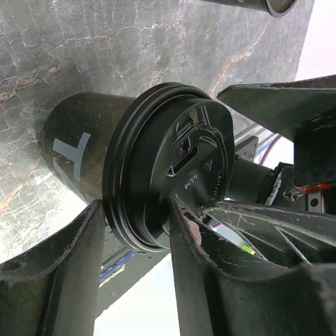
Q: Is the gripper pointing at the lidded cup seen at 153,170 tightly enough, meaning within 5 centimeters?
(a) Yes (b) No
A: (a) Yes
